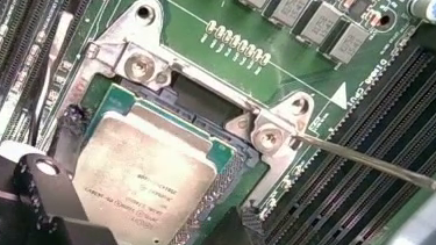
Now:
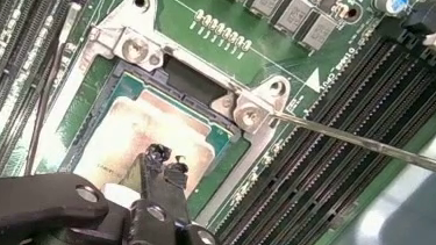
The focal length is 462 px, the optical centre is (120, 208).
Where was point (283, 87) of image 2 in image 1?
[305, 105]
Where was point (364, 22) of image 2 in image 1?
[398, 30]
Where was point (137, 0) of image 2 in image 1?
[141, 11]
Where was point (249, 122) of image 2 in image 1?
[268, 144]
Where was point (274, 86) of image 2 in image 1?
[296, 104]
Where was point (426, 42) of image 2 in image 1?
out of view
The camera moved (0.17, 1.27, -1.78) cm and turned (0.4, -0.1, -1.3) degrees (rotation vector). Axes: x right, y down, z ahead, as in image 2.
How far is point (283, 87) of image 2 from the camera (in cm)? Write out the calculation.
Match in image 1: (305, 105)
Lens distortion: small
Without the rotation = (305, 105) rotated by (-0.4, 0.1, 1.3) degrees = (308, 113)
Parallax in y = 113 − 87 = 26 px
Pixels from centre = 113 − 208 = -95 px
Depth = (focal length × move down − pixels from centre × move ahead) ÷ parallax = (462 × 1.27 − (-95) × (-1.78)) ÷ 26 = (586.74 − 169.1) ÷ 26 = 417.64 ÷ 26 = 16.1 cm
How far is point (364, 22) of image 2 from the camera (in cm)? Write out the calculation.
Match in image 1: (398, 30)
Lens distortion: small
Without the rotation = (398, 30) rotated by (-0.4, 0.1, 1.3) degrees = (402, 40)
Parallax in x = 402 − 364 = 38 px
Pixels from centre = 402 − 120 = 282 px
Depth = (focal length × move right − pixels from centre × move ahead) ÷ parallax = (462 × 0.17 − 282 × (-1.78)) ÷ 38 = (78.54 − (-501.96)) ÷ 38 = 580.5 ÷ 38 = 15.3 cm
